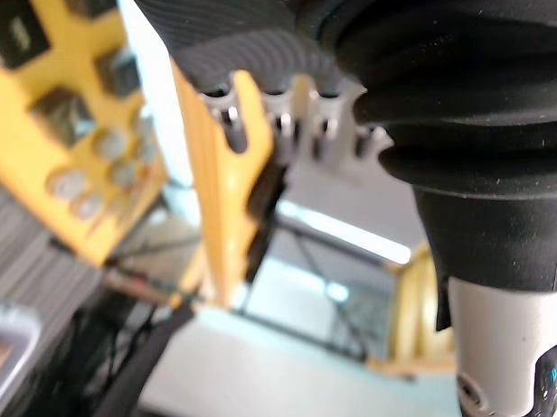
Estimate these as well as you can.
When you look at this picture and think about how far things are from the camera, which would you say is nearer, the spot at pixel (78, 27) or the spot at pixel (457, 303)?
Going with the spot at pixel (457, 303).
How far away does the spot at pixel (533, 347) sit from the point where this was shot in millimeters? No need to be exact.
About 60 millimeters.
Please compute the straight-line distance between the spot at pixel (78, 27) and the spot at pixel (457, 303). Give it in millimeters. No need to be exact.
Somewhere around 809 millimeters.
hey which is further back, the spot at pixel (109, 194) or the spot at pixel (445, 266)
The spot at pixel (109, 194) is further.
